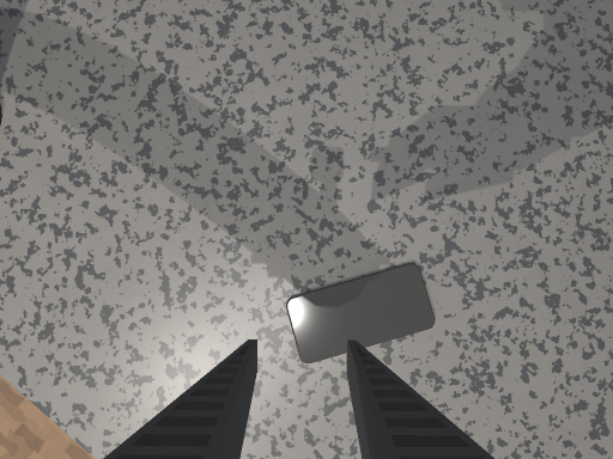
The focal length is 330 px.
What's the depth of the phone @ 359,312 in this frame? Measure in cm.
35.2 centimetres
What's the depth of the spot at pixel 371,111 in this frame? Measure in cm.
37.4 centimetres
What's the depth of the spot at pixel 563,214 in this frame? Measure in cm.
36.8 centimetres
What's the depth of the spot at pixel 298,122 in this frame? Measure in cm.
37.2 centimetres
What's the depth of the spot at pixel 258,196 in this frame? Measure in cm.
36.7 centimetres
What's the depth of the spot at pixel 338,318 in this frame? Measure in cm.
35.1 centimetres
